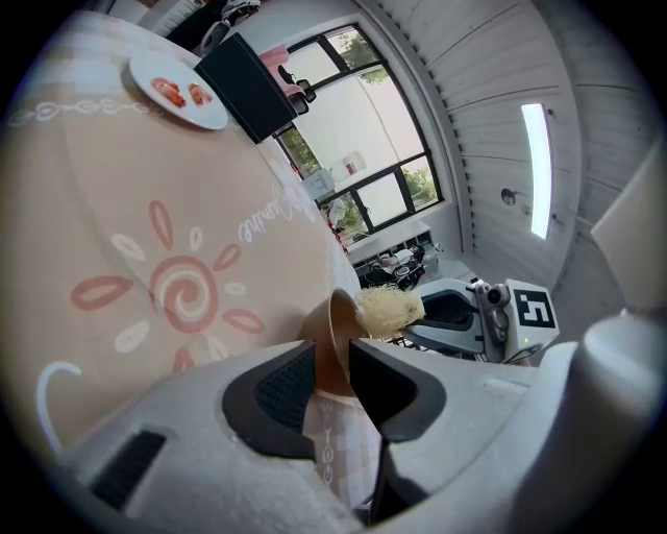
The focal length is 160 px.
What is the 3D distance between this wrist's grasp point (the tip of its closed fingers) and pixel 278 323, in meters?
0.063

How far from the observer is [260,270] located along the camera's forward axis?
142 mm

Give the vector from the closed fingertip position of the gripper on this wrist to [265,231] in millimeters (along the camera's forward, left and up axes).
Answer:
(68, 90, 92)

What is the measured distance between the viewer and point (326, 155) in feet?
7.718

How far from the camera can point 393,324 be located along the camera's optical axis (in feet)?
0.458

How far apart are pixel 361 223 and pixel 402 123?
1.992 meters

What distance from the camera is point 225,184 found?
0.138 m

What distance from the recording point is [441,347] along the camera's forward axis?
143 millimetres

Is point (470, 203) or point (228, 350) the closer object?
point (228, 350)

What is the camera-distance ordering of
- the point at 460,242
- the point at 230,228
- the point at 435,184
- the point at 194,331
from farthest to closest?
the point at 460,242, the point at 435,184, the point at 230,228, the point at 194,331

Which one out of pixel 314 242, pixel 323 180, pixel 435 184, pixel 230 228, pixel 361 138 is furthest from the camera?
pixel 435 184

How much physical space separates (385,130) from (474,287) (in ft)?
10.071

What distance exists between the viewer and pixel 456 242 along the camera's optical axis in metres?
2.896

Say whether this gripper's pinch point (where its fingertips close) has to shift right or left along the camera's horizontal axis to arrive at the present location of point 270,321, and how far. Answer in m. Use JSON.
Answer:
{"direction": "left", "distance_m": 0.063}

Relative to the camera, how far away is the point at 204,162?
11.5 cm

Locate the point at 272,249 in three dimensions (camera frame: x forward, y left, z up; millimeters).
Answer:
(176, 71, 16)

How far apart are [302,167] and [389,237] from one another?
194.1 centimetres

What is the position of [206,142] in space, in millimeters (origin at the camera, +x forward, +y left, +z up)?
(123, 144, 138)

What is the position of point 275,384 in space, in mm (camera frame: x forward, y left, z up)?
(63, 28, -59)

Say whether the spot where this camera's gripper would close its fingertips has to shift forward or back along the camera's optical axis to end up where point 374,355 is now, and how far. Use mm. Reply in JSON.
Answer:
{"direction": "back", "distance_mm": 27}

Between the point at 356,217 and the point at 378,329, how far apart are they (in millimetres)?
2969

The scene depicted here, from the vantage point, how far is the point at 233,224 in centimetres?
13.2

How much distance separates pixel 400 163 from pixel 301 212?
2937 mm

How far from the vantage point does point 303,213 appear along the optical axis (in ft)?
1.145

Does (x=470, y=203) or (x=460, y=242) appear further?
(x=460, y=242)

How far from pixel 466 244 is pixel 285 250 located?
12.893ft

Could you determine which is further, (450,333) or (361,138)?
(361,138)
